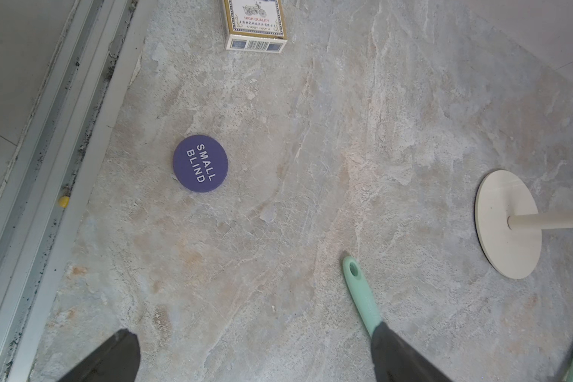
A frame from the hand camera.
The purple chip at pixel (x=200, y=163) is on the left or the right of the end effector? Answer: left
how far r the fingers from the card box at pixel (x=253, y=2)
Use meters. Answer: about 0.265 m
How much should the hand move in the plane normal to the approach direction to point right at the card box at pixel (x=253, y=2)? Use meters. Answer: 0.002 m left, 0.134 m up
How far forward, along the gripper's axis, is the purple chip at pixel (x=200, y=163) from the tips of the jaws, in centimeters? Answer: about 14.3 cm
